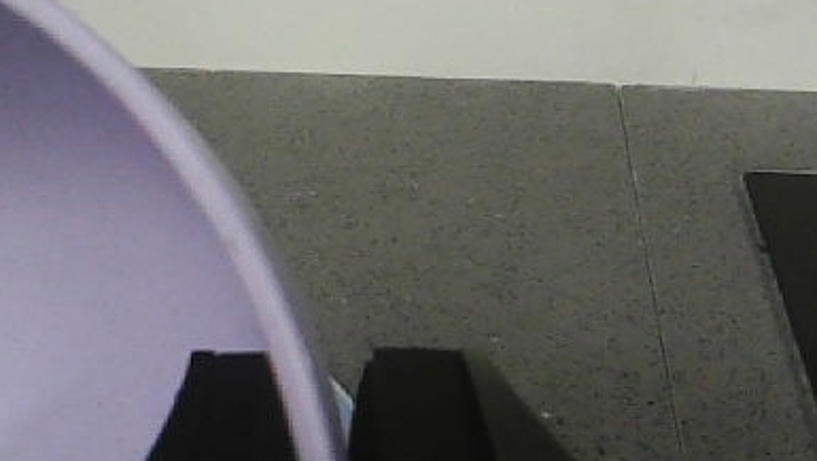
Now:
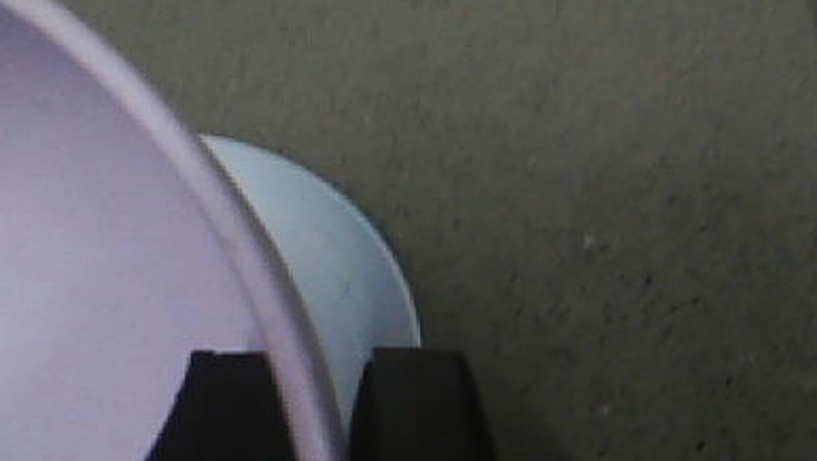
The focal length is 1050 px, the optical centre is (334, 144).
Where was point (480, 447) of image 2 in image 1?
on the gripper
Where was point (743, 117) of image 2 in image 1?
[683, 302]
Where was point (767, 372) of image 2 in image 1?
out of view
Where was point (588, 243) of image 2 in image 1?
[546, 416]
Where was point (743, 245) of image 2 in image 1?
[687, 418]
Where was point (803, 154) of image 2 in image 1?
[737, 335]
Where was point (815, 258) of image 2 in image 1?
[752, 430]
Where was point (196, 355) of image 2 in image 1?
on the gripper
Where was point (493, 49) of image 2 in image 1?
[457, 239]
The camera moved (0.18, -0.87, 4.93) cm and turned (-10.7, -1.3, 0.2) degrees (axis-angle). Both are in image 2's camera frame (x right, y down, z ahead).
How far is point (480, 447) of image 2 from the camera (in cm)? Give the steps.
Match in image 1: it moves with the camera, so can't triangulate
Estimated depth ≈ 9.6 cm
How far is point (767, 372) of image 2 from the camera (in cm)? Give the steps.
Match in image 1: out of view, so can't triangulate
Estimated depth ≈ 37.3 cm
